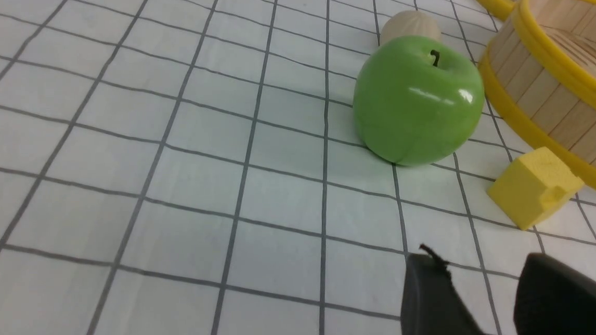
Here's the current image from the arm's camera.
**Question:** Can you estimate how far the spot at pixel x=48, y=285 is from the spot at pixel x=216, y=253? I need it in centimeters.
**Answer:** 7.3 centimeters

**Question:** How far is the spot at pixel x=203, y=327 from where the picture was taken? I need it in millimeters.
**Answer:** 205 millimeters

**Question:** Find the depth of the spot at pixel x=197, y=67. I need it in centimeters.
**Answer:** 32.6 centimeters

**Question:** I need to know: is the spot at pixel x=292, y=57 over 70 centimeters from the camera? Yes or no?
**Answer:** no

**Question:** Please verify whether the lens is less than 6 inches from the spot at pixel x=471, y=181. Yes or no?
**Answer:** no

